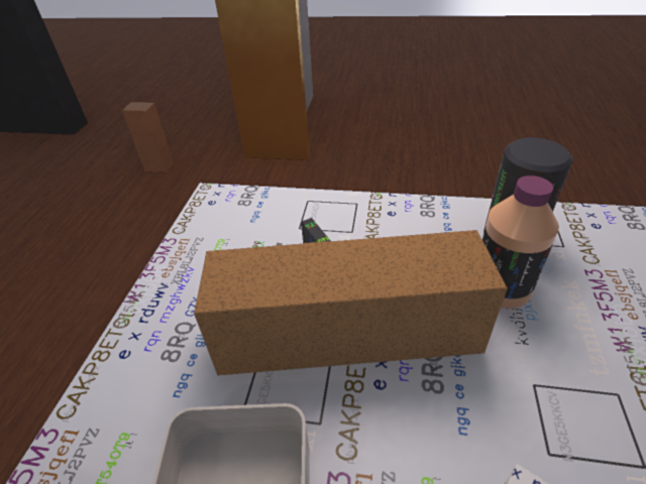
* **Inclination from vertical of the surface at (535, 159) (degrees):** 89 degrees
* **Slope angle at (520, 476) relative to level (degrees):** 0 degrees
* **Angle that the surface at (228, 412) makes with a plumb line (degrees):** 2 degrees
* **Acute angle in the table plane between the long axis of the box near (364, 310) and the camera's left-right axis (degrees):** 4 degrees
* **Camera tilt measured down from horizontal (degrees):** 42 degrees
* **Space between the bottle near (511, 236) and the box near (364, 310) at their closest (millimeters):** 16 millimetres
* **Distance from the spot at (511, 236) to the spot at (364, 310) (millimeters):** 155 millimetres
